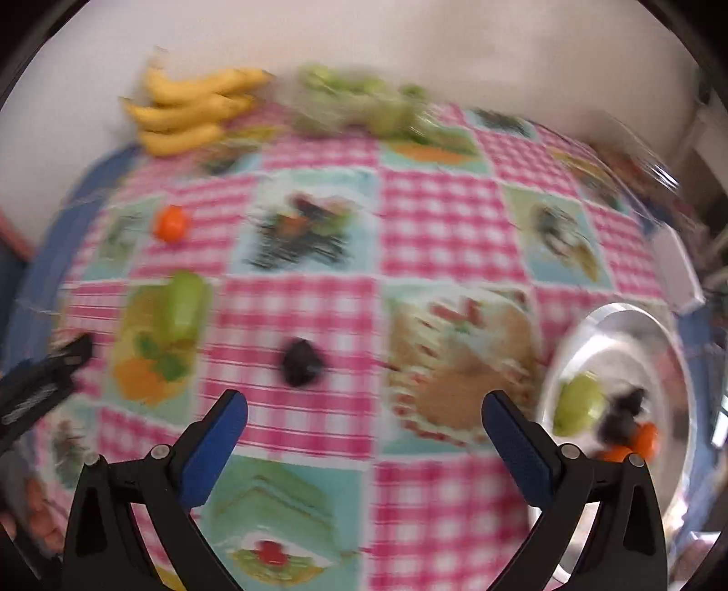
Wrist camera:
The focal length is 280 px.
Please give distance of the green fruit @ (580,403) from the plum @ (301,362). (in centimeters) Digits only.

17.4

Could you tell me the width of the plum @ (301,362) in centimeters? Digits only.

2.5

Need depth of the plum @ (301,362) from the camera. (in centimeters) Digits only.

15.6

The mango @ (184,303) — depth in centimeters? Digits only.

16.5

